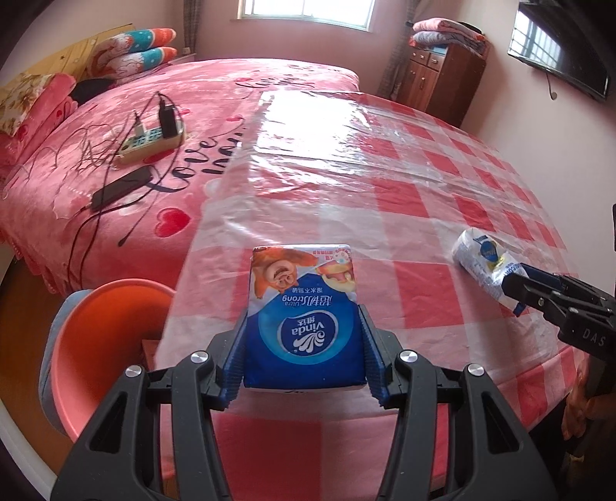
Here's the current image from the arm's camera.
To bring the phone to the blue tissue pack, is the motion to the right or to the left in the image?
right

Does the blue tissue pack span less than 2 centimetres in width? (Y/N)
N

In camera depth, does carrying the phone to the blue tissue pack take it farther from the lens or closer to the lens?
closer

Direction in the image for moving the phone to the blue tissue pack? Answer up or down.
down

